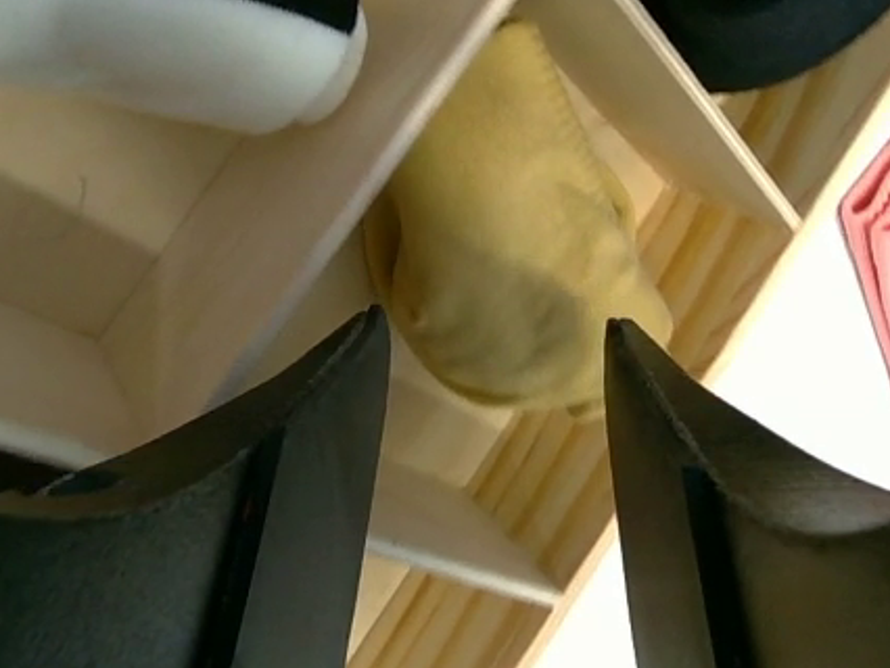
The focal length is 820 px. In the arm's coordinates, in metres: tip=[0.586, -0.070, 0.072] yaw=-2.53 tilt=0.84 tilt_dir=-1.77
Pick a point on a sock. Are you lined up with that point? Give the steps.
Sock: at (500, 249)
Where the gripper would land if lowered vertically: (435, 295)
Offset right in the image ≈ 0.010 m
Offset up in the image ≈ 0.010 m
Image right, in the arm's axes = (cos(yaw), sin(yaw)) = (cos(-2.53), sin(-2.53)) = (-0.819, -0.574)
Image up, in the arm's axes = (-sin(yaw), cos(yaw)) = (0.574, -0.819)
Move = offset right · image right + offset up · image up = 0.010 · (-0.819, -0.574) + 0.010 · (0.574, -0.819) = (-0.002, -0.014) m
Goal = tip + move = (0.586, -0.070) + (-0.002, -0.014) = (0.584, -0.084) m
Length of the move = √((-0.002)² + (-0.014)²) = 0.014 m
Lined up (within 0.02 m)? 0.014 < 0.02, so yes
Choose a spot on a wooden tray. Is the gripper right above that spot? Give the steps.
Wooden tray: at (86, 272)
Where the gripper would land if lowered vertically: (435, 295)
Offset right in the image ≈ -0.057 m
Offset up in the image ≈ 0.008 m
Image right, in the arm's axes = (cos(yaw), sin(yaw)) = (cos(-2.53), sin(-2.53)) = (-0.819, -0.574)
Image up, in the arm's axes = (-sin(yaw), cos(yaw)) = (0.574, -0.819)
Move = offset right · image right + offset up · image up = -0.057 · (-0.819, -0.574) + 0.008 · (0.574, -0.819) = (0.051, 0.026) m
Goal = tip + move = (0.586, -0.070) + (0.051, 0.026) = (0.637, -0.044) m
Length of the move = √(0.051² + 0.026²) = 0.057 m
Lined up (within 0.02 m)? 0.057 ≥ 0.02, so no
